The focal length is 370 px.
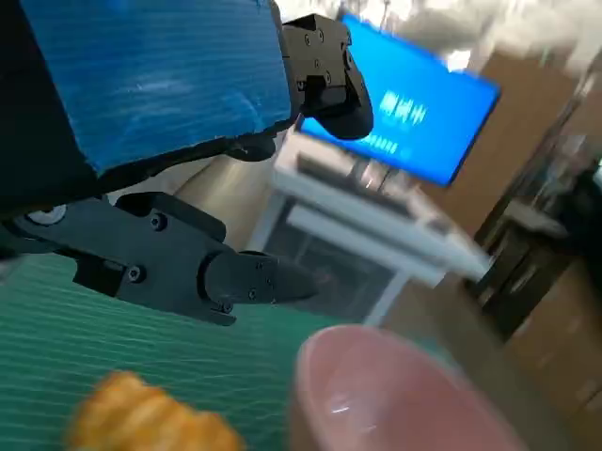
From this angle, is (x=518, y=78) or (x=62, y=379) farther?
(x=518, y=78)

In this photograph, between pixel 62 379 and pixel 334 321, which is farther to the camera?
pixel 334 321

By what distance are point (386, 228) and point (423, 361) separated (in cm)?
61.9

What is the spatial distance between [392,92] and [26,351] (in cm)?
86.6

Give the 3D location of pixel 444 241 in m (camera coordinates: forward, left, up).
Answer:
(0.978, -0.385, -0.038)

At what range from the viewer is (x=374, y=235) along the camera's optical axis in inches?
38.75

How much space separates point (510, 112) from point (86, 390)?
2.34 meters

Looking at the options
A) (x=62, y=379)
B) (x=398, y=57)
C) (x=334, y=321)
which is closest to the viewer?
(x=62, y=379)

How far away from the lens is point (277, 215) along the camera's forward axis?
985 mm

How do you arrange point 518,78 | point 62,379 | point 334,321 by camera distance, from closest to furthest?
1. point 62,379
2. point 334,321
3. point 518,78

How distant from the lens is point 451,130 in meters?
0.95

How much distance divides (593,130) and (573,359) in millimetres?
1382

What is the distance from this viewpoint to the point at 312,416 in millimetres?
223

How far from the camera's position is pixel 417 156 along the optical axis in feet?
3.18

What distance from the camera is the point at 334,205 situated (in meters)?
0.93

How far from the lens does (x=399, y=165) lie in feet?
3.20

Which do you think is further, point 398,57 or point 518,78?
point 518,78

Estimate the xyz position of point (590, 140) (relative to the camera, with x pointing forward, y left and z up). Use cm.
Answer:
(226.2, -180.0, 54.2)

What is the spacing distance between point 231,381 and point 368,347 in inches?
5.30

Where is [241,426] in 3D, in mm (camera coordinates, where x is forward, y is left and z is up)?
(314, 50, -170)

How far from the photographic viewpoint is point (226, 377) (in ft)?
1.16

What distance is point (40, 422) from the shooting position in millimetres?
246

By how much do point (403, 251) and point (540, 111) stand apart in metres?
1.65
